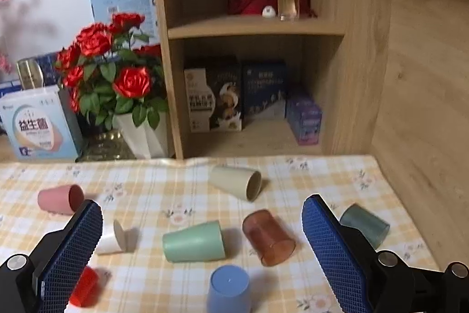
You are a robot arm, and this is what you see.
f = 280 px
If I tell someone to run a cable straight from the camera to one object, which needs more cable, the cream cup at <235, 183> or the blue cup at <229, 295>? the cream cup
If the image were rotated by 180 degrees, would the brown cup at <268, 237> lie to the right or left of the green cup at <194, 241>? left
